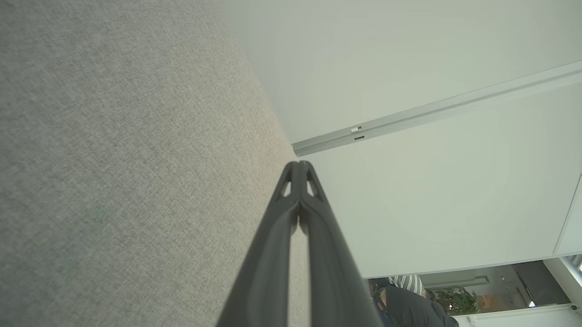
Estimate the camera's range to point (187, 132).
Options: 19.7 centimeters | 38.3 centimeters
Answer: 19.7 centimeters
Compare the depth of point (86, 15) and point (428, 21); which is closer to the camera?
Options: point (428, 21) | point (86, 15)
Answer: point (86, 15)
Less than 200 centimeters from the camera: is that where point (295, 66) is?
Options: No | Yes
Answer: Yes
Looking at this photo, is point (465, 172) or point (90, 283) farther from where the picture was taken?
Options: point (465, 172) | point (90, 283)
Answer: point (465, 172)
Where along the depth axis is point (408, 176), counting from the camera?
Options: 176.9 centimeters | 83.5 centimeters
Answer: 83.5 centimeters
